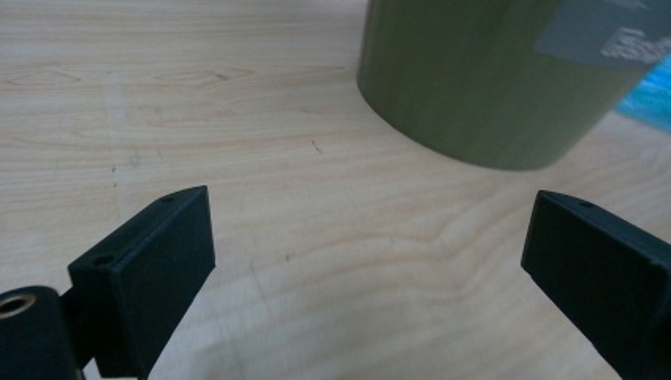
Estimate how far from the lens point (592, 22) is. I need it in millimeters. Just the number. 145
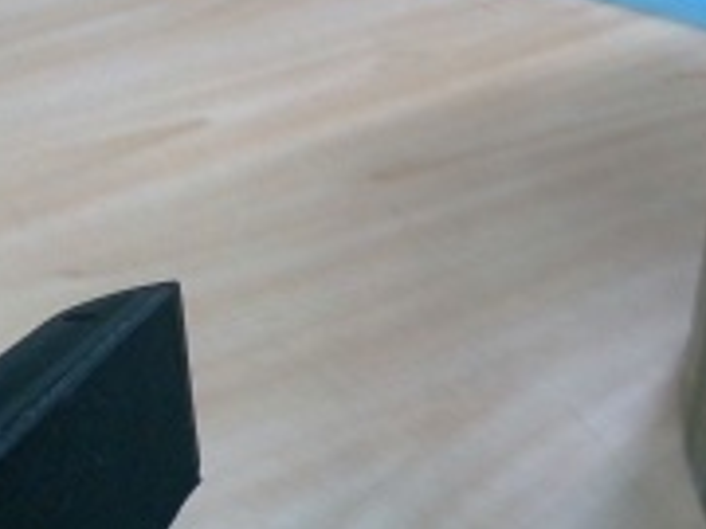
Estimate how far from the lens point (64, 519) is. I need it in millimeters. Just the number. 74
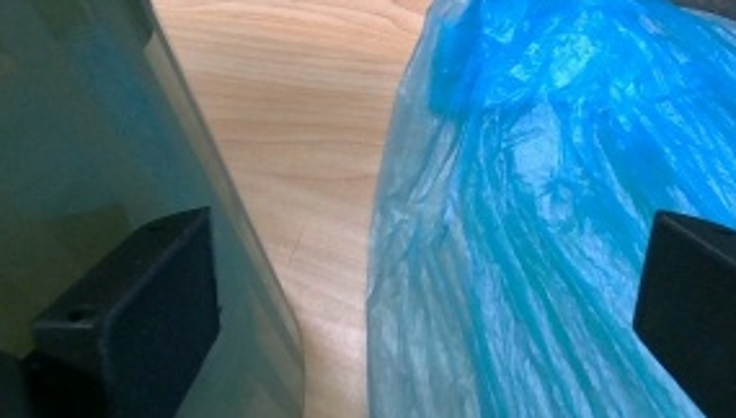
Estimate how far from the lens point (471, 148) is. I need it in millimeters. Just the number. 225
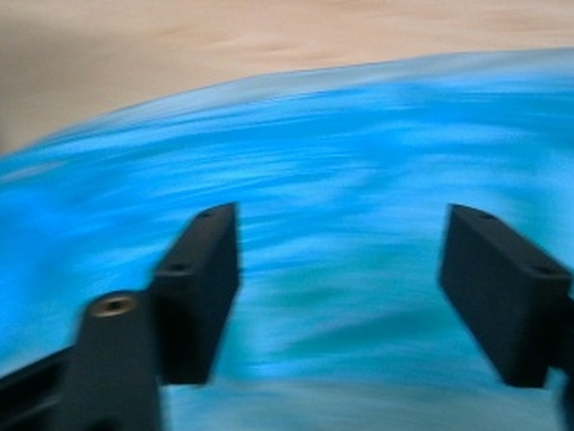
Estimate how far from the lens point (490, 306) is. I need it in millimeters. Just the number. 78
